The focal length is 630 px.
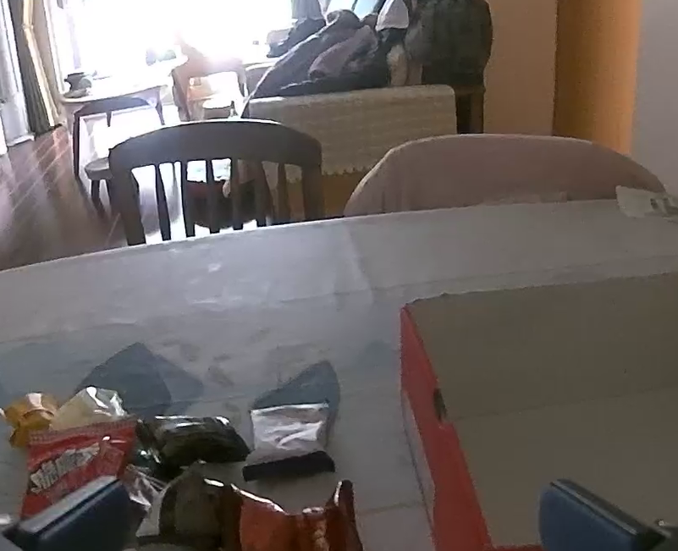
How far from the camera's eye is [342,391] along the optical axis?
20.20 inches

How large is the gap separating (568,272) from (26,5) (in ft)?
15.98

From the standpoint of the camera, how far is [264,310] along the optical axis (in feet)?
2.09

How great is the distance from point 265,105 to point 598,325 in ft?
6.01

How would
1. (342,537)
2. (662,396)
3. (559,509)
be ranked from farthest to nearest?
(662,396)
(342,537)
(559,509)

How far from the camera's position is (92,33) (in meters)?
4.46

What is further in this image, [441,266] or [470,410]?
[441,266]

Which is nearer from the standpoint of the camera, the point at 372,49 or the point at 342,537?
the point at 342,537

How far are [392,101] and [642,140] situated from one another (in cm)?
100.8

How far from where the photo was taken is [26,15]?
4171 mm

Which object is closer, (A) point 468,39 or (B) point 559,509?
(B) point 559,509

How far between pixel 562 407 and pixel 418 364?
0.537 feet

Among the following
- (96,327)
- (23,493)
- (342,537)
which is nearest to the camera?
(342,537)

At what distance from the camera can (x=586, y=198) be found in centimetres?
90.4

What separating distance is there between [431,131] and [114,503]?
2.15 metres

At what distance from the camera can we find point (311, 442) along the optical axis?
435 mm

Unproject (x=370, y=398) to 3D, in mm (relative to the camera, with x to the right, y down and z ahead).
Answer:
(25, 99, 505)

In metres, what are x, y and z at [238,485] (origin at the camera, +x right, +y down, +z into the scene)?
(-0.072, 0.147, 0.424)

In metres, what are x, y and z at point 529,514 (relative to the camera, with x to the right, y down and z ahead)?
(0.127, 0.156, 0.382)

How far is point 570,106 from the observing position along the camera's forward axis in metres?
2.30

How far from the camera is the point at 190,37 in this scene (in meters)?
4.58

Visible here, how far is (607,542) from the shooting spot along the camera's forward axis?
9.0 centimetres

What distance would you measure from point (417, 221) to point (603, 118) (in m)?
1.73
